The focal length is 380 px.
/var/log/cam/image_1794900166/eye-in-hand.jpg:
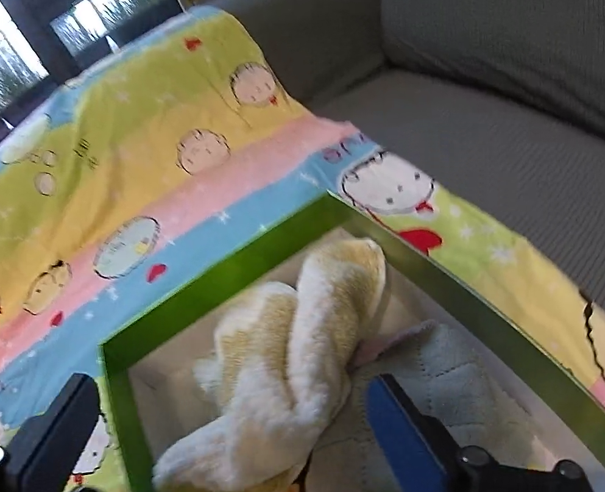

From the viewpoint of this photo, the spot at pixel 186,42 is 48.6 cm away.
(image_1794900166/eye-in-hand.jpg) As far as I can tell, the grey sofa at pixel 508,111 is 43.0 cm from the camera.
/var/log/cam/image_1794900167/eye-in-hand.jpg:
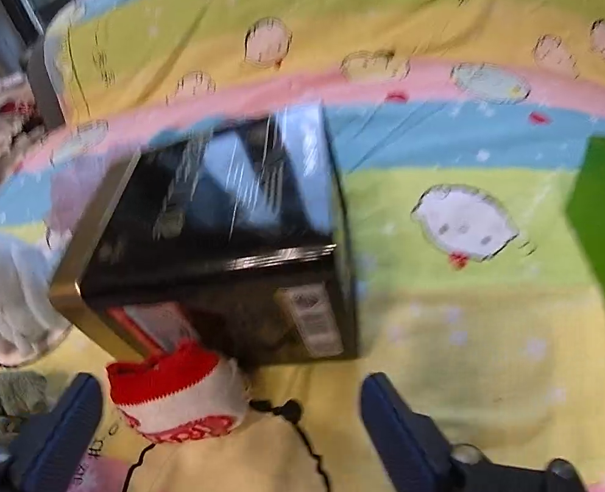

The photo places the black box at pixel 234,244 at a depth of 14.1 cm.
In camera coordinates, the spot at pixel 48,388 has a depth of 21.3 cm.
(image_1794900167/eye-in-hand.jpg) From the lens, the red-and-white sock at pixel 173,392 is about 15.9 cm away.
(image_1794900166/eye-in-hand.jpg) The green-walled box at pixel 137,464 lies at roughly 16.3 cm from the camera.
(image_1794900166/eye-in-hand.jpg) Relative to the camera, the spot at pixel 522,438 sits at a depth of 14.8 cm.
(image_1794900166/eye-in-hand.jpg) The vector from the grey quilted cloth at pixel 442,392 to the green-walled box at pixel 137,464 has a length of 16.5 cm.
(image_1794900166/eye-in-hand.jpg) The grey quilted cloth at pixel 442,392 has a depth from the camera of 16.5 cm.
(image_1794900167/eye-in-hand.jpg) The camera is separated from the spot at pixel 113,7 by 46.5 cm.
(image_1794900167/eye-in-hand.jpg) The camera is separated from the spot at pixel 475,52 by 42.9 cm.
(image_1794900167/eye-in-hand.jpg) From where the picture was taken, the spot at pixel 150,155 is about 21.3 cm away.
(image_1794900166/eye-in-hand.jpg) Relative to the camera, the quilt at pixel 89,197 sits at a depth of 47.5 cm.
